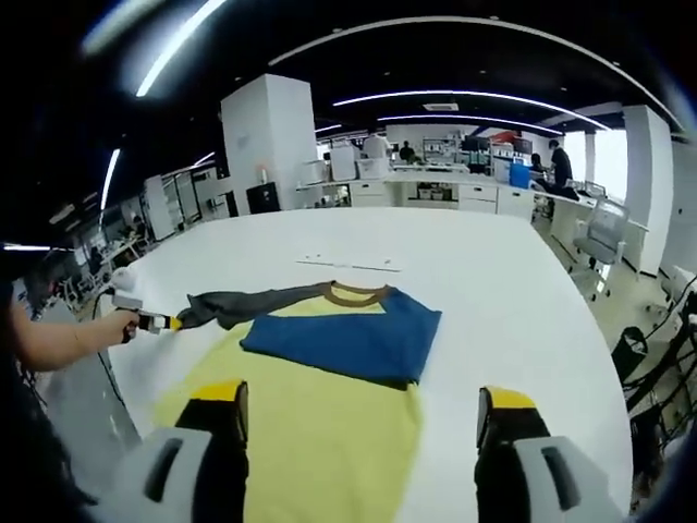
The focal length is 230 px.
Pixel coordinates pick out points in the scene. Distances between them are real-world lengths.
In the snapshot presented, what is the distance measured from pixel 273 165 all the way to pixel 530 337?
2.959 m

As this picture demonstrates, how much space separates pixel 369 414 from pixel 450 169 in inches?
197.95

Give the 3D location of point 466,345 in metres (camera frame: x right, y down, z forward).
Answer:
(0.157, 0.096, 0.303)

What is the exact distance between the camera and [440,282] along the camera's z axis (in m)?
0.457

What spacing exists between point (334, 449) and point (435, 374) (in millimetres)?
156

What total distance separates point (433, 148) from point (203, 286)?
6.635 metres

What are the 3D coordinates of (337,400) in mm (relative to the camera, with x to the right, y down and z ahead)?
(-28, 146, 254)

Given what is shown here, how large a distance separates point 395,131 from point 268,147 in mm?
5029

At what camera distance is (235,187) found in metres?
2.796

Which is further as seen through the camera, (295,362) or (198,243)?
(198,243)

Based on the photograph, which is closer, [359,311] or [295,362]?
[295,362]

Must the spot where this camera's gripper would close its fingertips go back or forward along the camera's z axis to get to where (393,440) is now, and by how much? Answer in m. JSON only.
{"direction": "forward", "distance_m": 0.072}

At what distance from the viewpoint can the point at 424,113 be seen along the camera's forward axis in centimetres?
510.0

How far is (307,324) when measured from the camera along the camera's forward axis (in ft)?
1.244

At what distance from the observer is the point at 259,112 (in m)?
2.126

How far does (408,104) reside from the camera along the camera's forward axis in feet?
15.345

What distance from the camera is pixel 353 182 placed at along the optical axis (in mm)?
2337

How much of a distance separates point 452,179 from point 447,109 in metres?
4.528

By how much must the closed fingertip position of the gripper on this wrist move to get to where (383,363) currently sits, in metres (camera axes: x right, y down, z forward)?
(0.020, 0.054, 0.162)

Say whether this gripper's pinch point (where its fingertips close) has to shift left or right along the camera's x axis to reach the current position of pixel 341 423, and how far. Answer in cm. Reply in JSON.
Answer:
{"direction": "left", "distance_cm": 3.2}

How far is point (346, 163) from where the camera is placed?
2.307 m

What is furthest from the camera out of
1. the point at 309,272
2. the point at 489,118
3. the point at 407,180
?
the point at 489,118

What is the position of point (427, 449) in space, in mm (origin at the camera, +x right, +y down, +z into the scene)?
(70, 175, 184)

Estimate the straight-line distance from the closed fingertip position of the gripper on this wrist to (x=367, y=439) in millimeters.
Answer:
139

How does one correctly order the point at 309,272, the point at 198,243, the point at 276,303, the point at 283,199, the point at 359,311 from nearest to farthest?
the point at 359,311 → the point at 276,303 → the point at 309,272 → the point at 198,243 → the point at 283,199

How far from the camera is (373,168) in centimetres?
224.6
